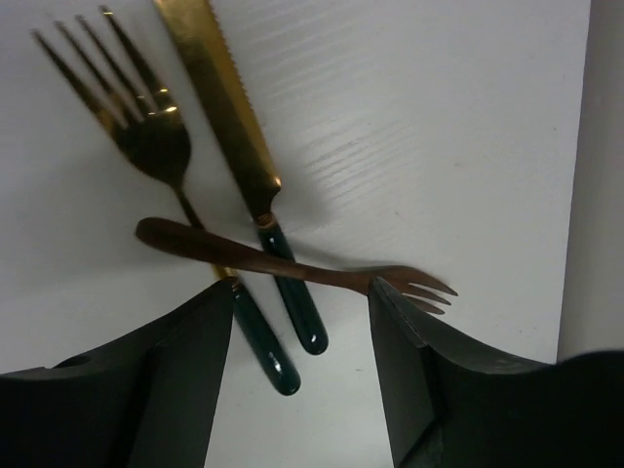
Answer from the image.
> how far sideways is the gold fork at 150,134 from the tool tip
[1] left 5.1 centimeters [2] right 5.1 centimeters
[1]
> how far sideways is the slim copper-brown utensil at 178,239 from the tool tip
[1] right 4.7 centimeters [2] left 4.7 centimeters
[2]
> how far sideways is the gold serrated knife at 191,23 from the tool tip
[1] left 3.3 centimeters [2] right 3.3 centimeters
[1]
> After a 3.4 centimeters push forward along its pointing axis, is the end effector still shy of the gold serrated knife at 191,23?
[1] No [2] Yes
[2]
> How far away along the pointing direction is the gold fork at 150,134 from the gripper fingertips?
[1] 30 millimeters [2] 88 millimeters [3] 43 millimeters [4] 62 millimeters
[1]
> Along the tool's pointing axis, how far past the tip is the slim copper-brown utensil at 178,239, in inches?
0.6 inches
